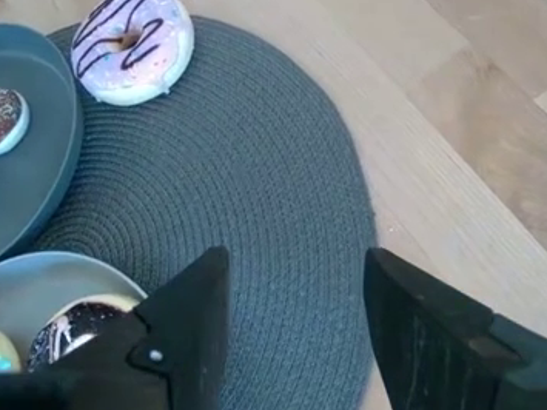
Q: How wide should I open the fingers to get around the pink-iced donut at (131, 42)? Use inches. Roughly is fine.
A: 3 inches
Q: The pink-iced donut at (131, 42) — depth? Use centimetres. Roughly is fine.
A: 31 centimetres
